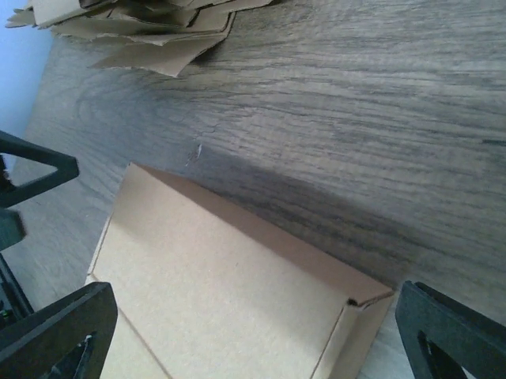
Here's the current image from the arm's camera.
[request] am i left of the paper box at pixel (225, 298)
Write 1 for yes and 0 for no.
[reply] 0
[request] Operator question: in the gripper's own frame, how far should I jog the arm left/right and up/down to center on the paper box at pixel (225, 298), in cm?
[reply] left: 1.4, then down: 3.6
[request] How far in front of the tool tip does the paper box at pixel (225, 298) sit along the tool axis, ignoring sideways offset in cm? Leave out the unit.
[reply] 3.8
